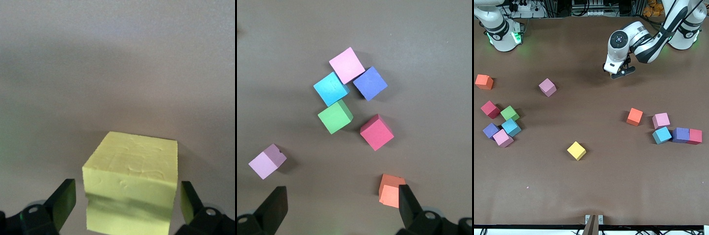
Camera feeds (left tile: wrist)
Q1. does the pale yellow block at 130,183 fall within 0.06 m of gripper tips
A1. yep

